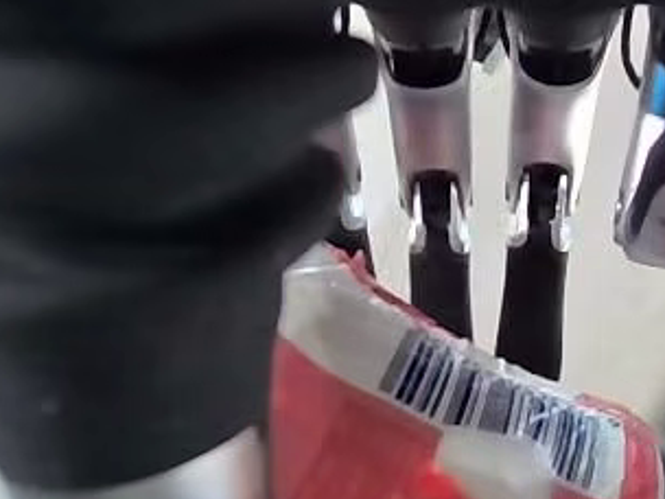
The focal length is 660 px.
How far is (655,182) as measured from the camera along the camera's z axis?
0.114 m

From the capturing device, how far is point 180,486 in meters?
0.073

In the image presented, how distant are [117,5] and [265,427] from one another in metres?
0.047

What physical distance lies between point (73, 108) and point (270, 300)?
0.98 inches

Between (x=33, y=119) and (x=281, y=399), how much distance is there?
0.213 feet

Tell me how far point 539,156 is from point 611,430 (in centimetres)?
6.9

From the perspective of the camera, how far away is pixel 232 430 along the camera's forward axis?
73mm

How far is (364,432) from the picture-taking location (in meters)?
0.108

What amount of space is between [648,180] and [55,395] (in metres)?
0.099

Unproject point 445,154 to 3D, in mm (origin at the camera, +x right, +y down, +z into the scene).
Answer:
(26, -22, 153)

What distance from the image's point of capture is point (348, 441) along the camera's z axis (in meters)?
0.107

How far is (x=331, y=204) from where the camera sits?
0.227ft

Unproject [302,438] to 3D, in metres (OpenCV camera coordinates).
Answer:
(-0.005, 0.030, 0.106)

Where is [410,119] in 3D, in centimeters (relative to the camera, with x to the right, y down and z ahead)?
(1.7, -2.8, 14.8)

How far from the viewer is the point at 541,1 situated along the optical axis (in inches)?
3.41

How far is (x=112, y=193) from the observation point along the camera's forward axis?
57 mm

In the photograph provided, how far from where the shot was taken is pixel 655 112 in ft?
0.371

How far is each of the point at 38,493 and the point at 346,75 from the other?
0.053 metres
